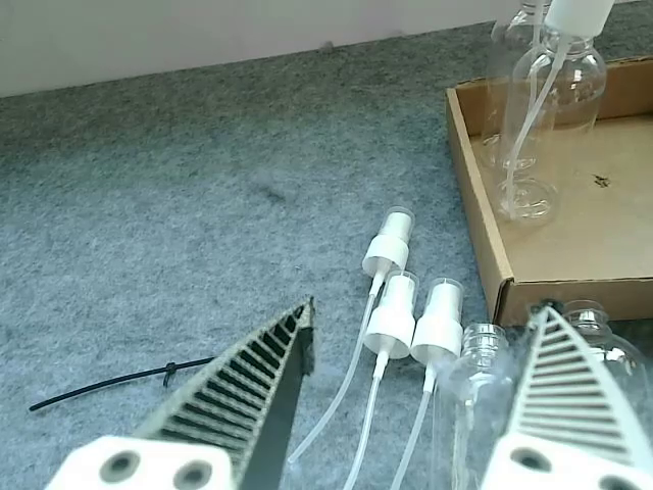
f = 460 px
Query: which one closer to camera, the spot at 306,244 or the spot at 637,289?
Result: spot at 637,289
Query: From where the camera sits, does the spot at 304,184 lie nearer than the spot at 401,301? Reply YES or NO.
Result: NO
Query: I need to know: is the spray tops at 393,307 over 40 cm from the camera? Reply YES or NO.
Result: NO
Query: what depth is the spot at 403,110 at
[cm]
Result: 34.9
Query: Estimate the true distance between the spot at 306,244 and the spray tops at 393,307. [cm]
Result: 7.9
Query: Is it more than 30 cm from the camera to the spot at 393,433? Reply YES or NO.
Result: NO
